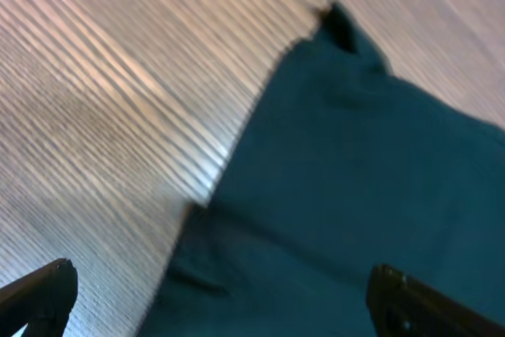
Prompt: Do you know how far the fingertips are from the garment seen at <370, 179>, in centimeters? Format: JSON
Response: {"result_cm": 16.5}

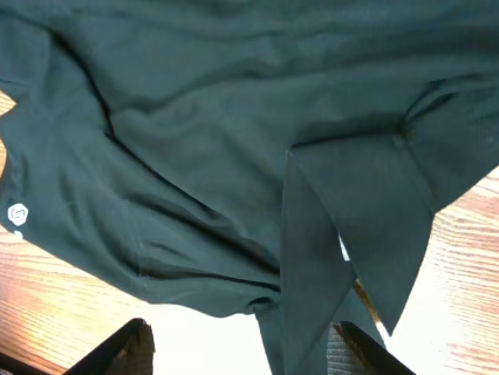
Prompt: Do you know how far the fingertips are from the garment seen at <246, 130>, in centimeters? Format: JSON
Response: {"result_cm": 19.3}

